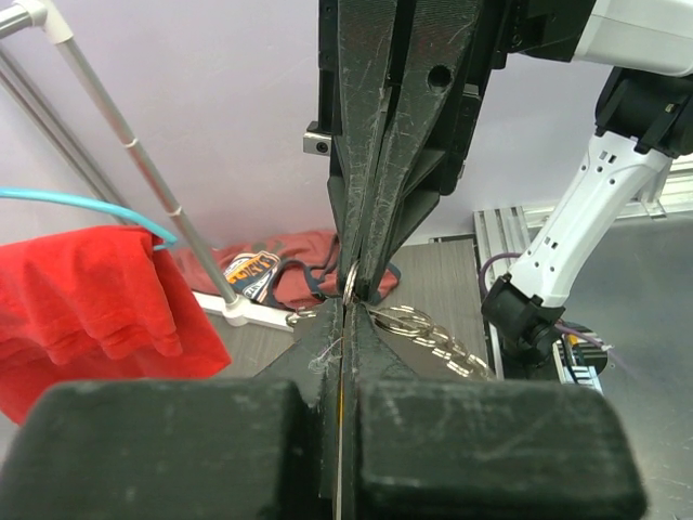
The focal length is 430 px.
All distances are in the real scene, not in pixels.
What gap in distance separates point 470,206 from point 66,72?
74.8cm

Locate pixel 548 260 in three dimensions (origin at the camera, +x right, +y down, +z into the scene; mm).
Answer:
(228, -2, 476)

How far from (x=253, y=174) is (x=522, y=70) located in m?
0.494

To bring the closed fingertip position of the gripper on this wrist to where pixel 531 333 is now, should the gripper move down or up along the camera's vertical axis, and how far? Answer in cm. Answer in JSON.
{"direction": "down", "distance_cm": 6.6}

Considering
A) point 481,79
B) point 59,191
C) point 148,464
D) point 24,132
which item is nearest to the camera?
point 148,464

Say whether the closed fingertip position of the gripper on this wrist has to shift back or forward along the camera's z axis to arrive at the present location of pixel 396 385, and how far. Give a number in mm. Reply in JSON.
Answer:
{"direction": "back", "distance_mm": 114}

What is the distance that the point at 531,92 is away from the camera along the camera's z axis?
25.54 inches

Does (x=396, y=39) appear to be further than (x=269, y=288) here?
No

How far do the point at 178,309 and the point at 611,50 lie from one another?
1.558 feet

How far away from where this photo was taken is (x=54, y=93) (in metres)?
0.733

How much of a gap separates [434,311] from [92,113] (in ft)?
2.287

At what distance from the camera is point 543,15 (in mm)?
225

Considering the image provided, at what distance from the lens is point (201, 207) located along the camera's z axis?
892 millimetres

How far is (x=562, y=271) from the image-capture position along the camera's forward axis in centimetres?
46.7

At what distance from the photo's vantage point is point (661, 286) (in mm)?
624

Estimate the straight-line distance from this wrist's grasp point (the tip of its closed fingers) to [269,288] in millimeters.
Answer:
625

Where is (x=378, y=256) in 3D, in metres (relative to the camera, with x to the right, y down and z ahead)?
(0.011, -0.002, 0.145)

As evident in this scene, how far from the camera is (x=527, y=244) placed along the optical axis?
0.742 metres

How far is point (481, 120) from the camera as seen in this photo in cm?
68.9

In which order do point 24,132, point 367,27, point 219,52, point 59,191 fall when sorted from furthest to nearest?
point 59,191 → point 24,132 → point 219,52 → point 367,27

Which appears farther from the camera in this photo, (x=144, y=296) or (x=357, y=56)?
(x=144, y=296)

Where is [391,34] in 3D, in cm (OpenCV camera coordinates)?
(1.5, -7.8, 14.3)

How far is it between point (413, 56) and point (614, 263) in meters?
0.670

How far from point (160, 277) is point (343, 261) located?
0.368 metres

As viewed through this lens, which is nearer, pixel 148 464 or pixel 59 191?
pixel 148 464

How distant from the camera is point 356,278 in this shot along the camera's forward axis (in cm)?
14.6

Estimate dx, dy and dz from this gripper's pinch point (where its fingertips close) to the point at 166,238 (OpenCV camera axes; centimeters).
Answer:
(-18.6, -4.1, 29.1)
